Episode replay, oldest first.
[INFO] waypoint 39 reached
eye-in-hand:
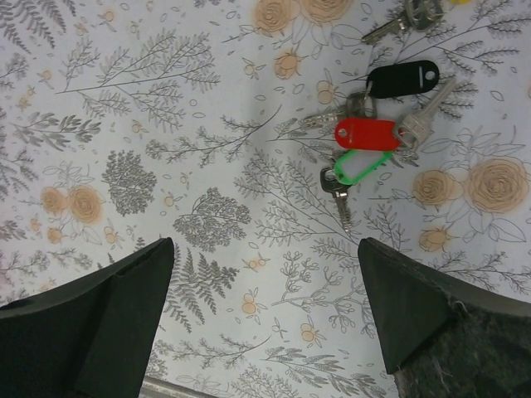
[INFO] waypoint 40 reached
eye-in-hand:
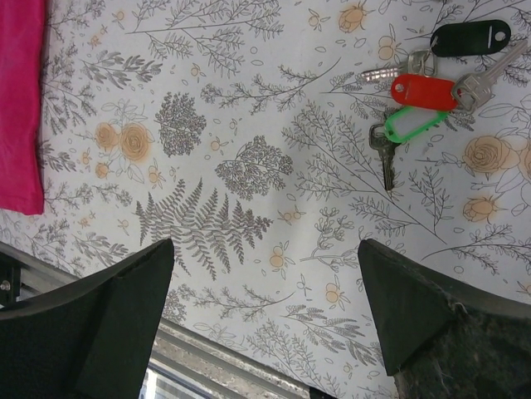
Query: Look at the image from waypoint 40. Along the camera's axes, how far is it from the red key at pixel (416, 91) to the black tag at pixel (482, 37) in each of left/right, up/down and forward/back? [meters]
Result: 0.039 to the right / 0.031 up / 0.015 back
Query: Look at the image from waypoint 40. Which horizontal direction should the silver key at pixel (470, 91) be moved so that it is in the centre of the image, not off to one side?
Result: left
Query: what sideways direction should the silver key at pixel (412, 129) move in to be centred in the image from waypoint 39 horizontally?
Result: left
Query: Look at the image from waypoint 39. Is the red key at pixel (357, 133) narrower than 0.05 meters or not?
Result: yes
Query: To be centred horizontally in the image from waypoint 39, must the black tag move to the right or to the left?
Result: left
